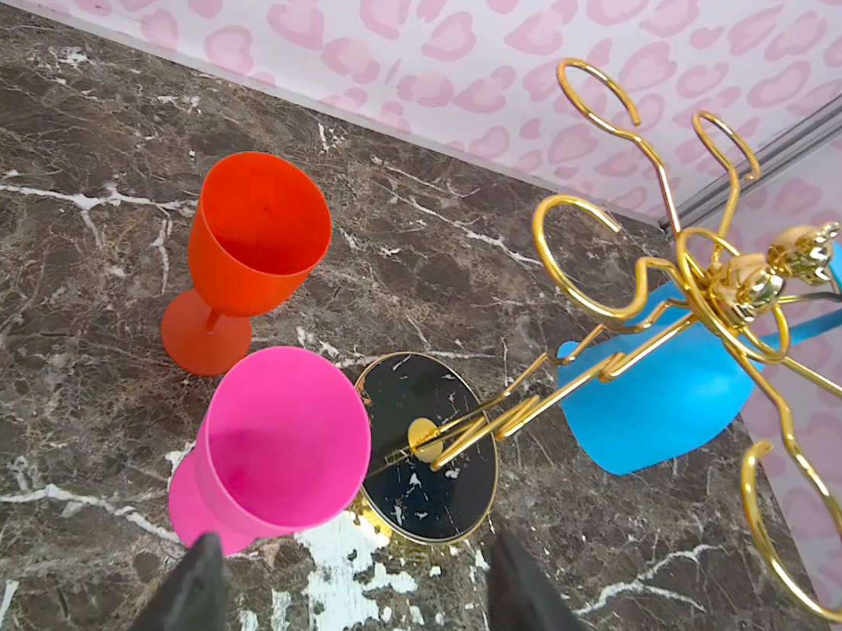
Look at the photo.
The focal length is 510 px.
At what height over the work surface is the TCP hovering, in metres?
0.309 metres
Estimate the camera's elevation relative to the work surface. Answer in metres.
0.406 metres
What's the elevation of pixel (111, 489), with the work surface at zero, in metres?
0.000 metres
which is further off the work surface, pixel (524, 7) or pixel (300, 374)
pixel (524, 7)
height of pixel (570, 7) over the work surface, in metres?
0.206 metres
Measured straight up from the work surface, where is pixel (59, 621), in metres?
0.000 metres
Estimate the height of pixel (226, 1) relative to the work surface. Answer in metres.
0.060 metres
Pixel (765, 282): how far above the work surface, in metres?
0.310 metres
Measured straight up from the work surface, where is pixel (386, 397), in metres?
0.020 metres
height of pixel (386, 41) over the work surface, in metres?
0.087 metres
